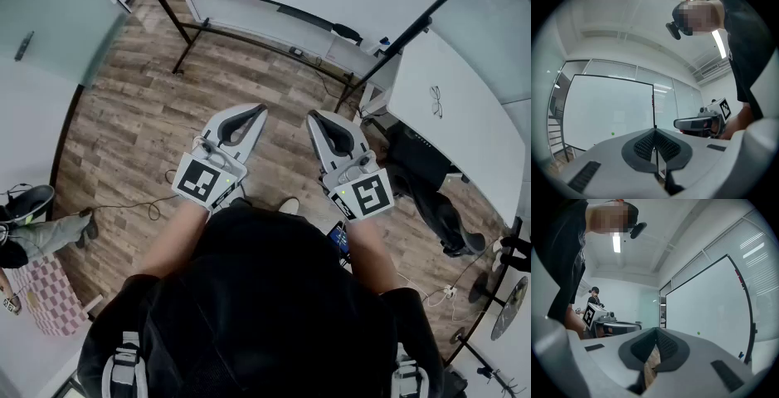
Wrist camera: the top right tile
**What's the camera's distance to the whiteboard located at (x=608, y=108) in m? Digits only.**
0.52

**How far back from the lens is the green magnet located at (x=613, y=133) in m? Digits only.**
0.48

**From the camera's viewpoint, is the spot at pixel (x=650, y=66) closer in than the spot at pixel (x=638, y=66)? Yes or no?**
No

**What's the depth to the spot at pixel (x=673, y=116) in m? Digits only.**
1.37

**Estimate the true distance between the whiteboard located at (x=608, y=108) and the spot at pixel (x=704, y=61). (Unit: m) Digits only.**
3.74

**Please report the distance between the lens and the spot at pixel (x=609, y=67). (Unit: m) Digits only.**
0.93

**camera to the spot at pixel (x=680, y=56) longer than camera to the spot at pixel (x=678, y=113)? Yes or no?**
Yes

